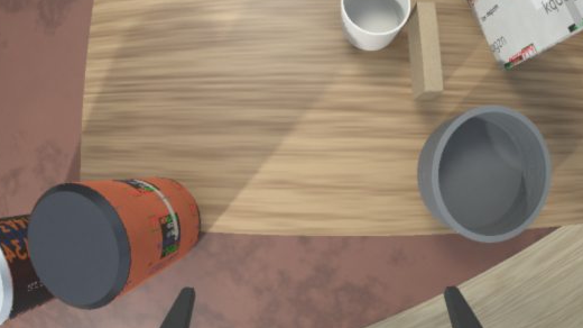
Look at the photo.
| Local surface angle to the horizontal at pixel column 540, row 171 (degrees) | 88 |
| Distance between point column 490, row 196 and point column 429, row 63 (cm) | 11 |
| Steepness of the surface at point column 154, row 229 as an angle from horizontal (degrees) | 90 |
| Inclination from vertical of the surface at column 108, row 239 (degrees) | 90 |
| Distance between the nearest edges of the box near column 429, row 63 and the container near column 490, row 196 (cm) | 2 |
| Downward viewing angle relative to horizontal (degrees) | 85 |
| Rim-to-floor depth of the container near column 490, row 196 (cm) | 4 |
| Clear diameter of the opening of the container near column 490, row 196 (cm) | 8 |
